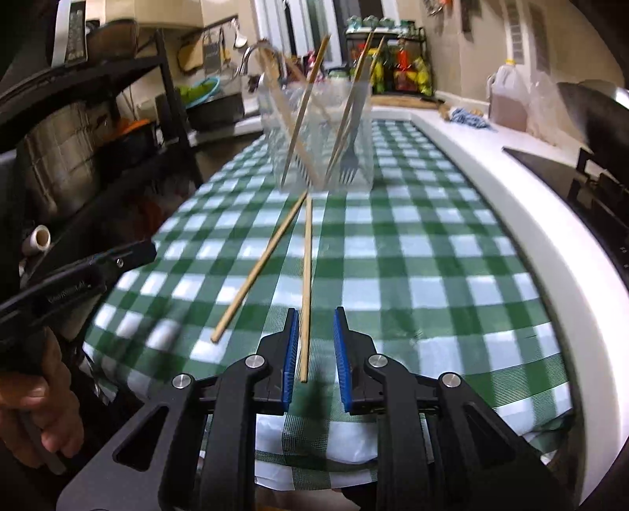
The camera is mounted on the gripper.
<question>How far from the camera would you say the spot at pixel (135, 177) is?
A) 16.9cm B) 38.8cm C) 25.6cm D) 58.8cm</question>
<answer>D</answer>
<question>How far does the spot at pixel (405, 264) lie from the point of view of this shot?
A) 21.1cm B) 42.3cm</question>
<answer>A</answer>
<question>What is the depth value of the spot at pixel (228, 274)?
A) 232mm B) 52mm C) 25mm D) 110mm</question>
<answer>A</answer>
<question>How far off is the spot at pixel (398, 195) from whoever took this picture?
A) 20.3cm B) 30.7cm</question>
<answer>B</answer>
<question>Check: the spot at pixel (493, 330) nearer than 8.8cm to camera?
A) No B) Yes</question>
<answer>A</answer>
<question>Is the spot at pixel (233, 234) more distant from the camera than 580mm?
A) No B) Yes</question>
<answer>A</answer>
